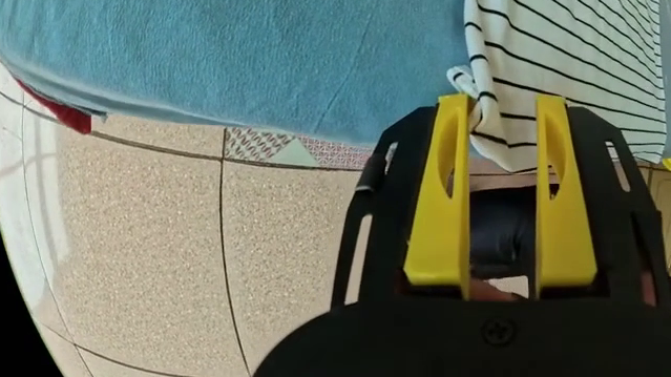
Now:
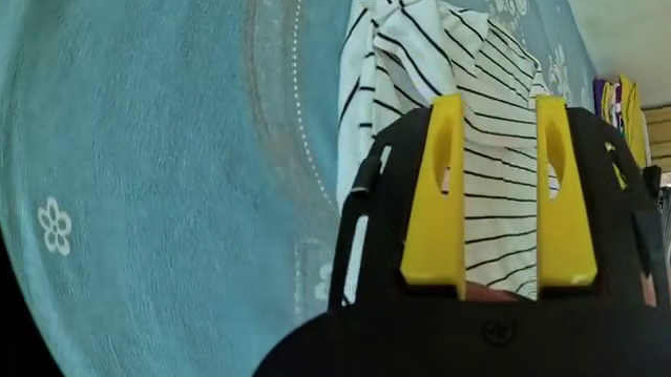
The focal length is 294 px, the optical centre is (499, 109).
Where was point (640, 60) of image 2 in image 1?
out of view
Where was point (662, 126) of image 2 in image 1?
out of view
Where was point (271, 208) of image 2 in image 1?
out of view
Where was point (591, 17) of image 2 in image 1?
out of view
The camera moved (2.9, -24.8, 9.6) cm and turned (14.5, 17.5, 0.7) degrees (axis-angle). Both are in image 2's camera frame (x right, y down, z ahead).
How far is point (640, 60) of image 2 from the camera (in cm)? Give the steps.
In image 1: out of view, so can't triangulate
Estimated depth ≈ 155.1 cm
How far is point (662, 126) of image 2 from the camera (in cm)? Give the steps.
In image 1: out of view, so can't triangulate
Estimated depth ≈ 204.3 cm
